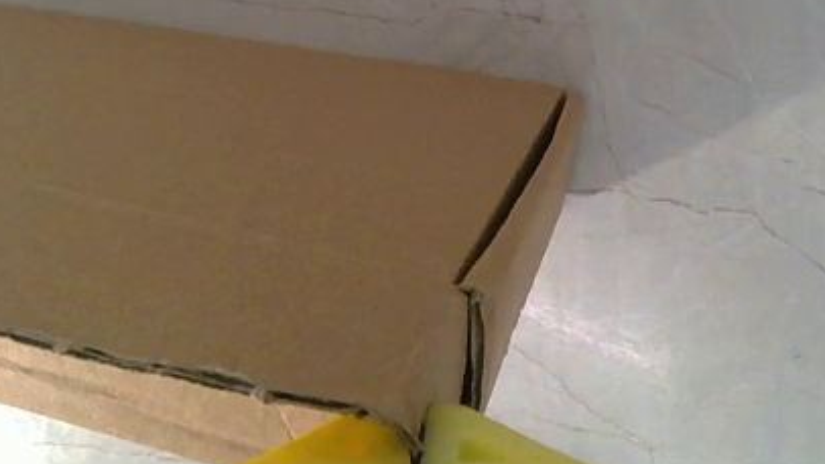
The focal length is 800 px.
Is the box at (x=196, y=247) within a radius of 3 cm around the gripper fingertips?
no
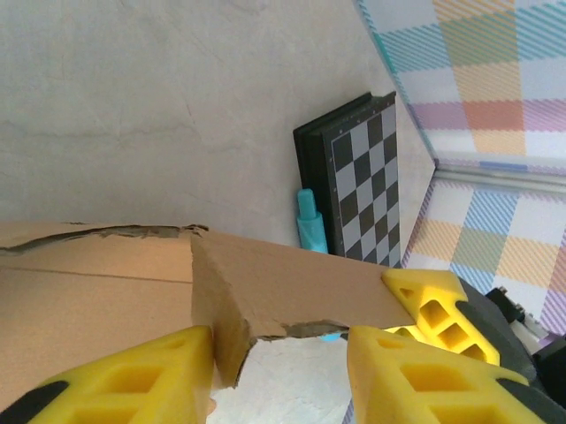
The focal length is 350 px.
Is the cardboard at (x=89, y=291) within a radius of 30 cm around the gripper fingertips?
yes
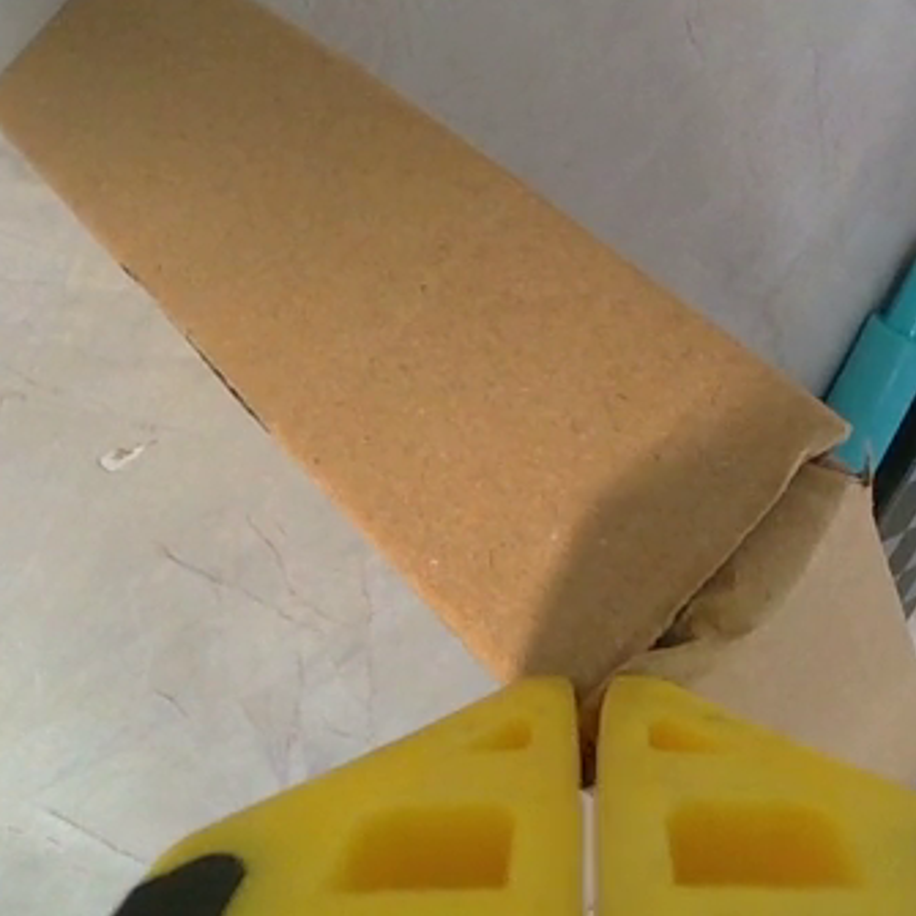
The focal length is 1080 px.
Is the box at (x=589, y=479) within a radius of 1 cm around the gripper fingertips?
no
